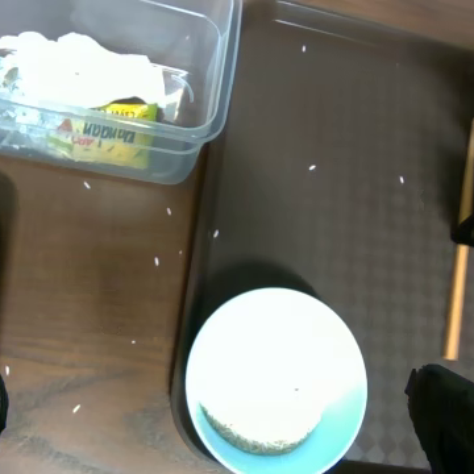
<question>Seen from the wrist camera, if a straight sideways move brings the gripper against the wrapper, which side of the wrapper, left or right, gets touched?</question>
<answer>Right.</answer>
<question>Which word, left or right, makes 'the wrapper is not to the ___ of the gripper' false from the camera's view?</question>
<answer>Left.</answer>
